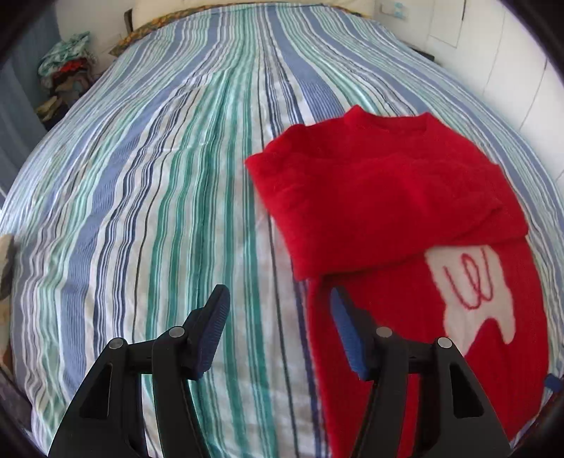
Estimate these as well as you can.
**Question:** What's the range from the camera to the spot at pixel (415,321)? Report lengths in inches. Reply in plain English.
**Answer:** That's 5.4 inches.

**Question:** What depth would a depth sensor at the camera report for the spot at pixel (198,299)? Report lengths in inches. Reply in plain English.
**Answer:** Around 6.0 inches.

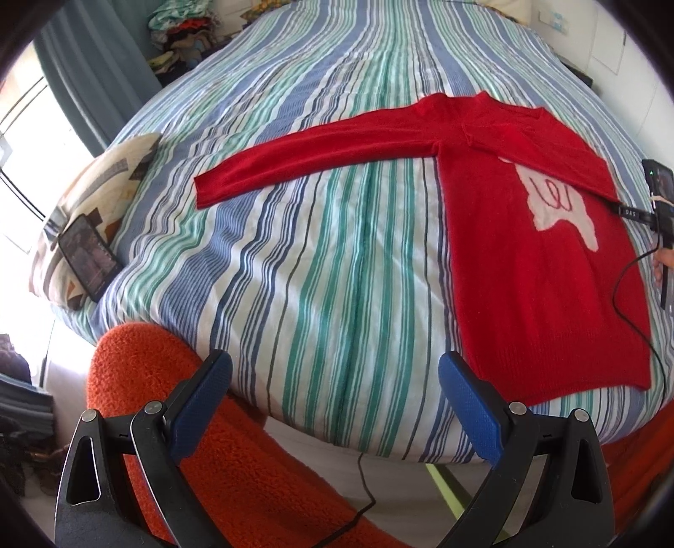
**Question:** What's the range from the camera to the spot at pixel (462,432)? Report lengths in inches. Reply in plain English.
**Answer:** That's 6.3 inches.

**Question:** What depth would a depth sensor at the camera report for the spot at pixel (427,452)? Report lengths in inches. Reply in plain English.
**Answer:** Around 6.5 inches.

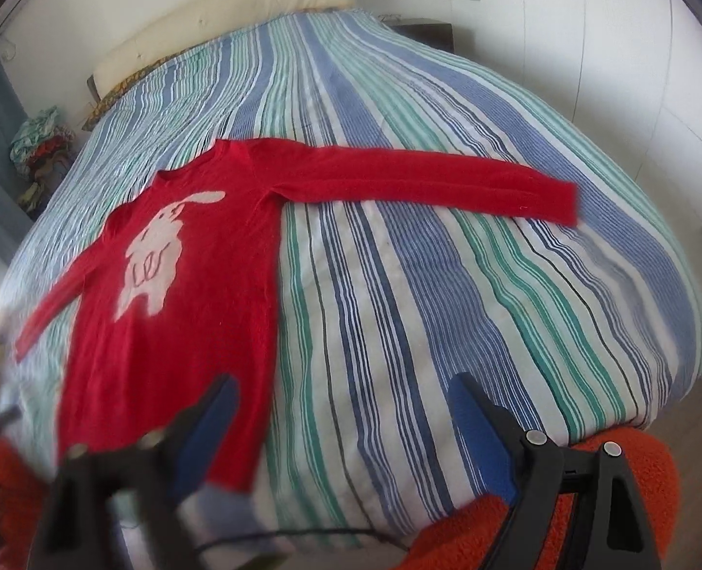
**Question:** What's the range from the camera to the spot at pixel (287,522)? Report lengths in inches. Reply in plain English.
**Answer:** That's 6.1 inches.

**Question:** What depth would a depth sensor at the camera report for the spot at pixel (502,385)? Report lengths in inches. Reply in plain English.
**Answer:** Around 6.6 inches.

